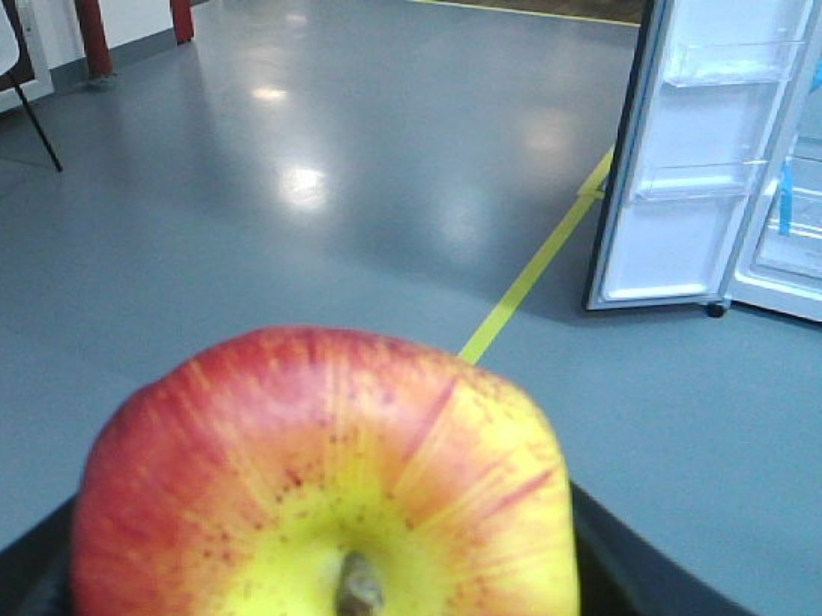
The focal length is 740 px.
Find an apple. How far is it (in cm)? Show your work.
Pixel: (322, 517)
Edge pixels: (74, 523), (571, 523)
Apparent size = 571 - 74 = 497 px
Real size ≈ 6.0 cm
Distance = focal length × real size / apparent size = 740 × 6.0 / 497 = 8.9 cm
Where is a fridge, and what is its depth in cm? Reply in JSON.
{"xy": [710, 221], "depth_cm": 190.9}
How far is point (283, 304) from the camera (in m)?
2.204
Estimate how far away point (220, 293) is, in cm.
225.8
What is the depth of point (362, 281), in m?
2.293
